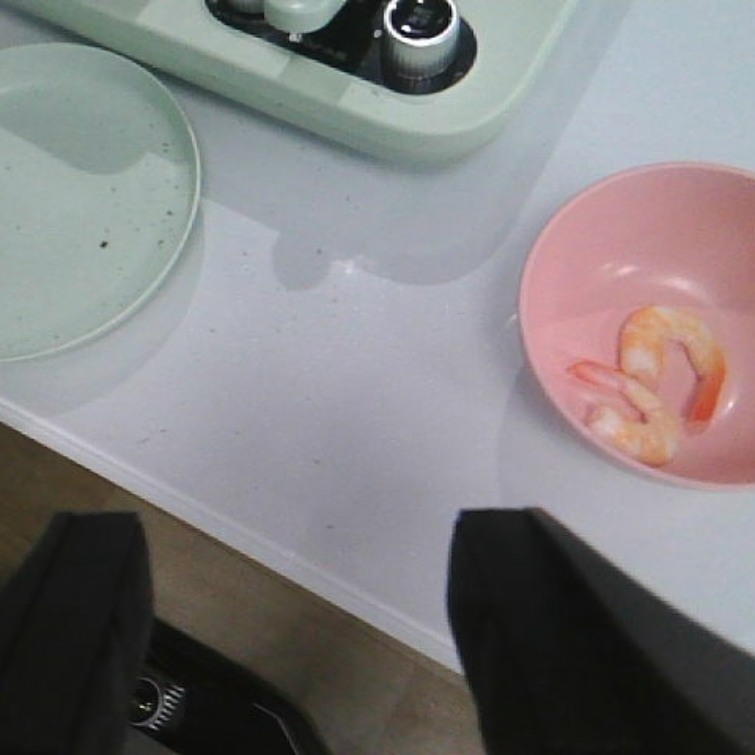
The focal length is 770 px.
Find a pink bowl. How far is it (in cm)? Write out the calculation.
Location: (680, 235)
Edge pixels: (654, 165), (654, 475)
Span in the image = 475 - 165 = 310 px
True span: about 12.5 cm
Distance from the camera = focal length * true span / span in the image = 770 * 12.5 / 310 = 31.0 cm
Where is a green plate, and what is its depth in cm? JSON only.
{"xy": [22, 197], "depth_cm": 40.7}
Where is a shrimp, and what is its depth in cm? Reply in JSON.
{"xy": [648, 439], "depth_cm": 31.6}
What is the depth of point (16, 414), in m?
0.370
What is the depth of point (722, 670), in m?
0.073
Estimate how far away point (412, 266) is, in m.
0.378
